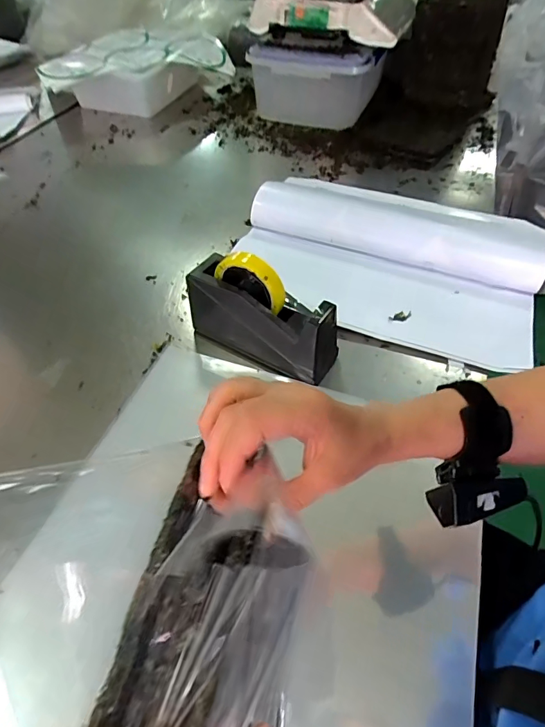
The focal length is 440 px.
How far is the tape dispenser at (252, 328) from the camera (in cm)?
56.9
